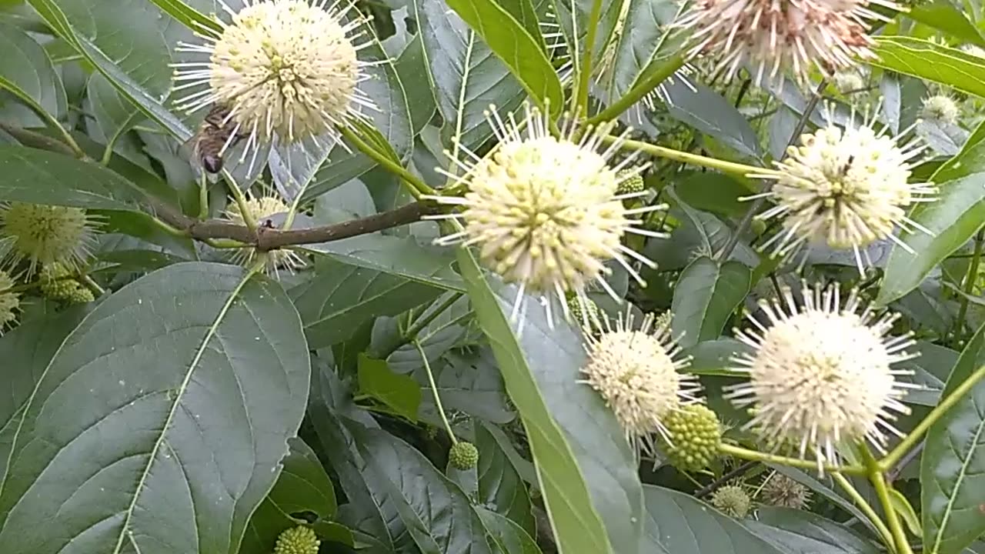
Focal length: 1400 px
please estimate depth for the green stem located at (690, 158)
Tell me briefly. The depth is 9.0 inches.
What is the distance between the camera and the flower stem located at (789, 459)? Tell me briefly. Roughly 9.9 inches from the viewpoint.
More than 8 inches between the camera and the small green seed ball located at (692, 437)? Yes.
